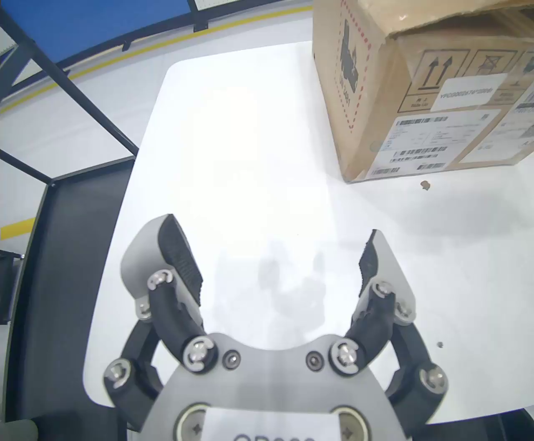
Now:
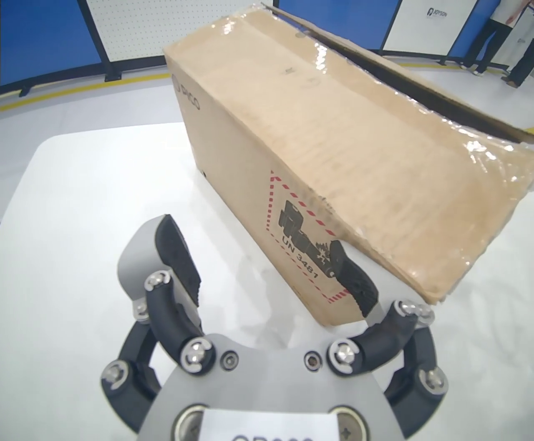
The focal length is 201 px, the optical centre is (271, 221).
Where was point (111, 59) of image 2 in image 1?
[199, 7]
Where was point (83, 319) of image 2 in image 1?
[218, 193]
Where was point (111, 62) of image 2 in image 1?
[199, 10]
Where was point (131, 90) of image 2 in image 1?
[217, 38]
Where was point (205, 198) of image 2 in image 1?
[313, 109]
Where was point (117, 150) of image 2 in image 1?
[232, 70]
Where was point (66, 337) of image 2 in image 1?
[205, 203]
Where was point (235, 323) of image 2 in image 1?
[339, 210]
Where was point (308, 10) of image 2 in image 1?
out of view
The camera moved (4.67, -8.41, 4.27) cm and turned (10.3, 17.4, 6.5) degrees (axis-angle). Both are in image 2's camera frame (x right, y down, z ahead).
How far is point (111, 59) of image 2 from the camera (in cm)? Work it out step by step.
Same point in image 1: (199, 7)
Lens distortion: too large to triangulate
Depth by eye: about 157.2 cm
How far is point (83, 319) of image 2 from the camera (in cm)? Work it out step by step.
Same point in image 1: (218, 193)
Lens distortion: too large to triangulate
Depth by eye: about 20.0 cm
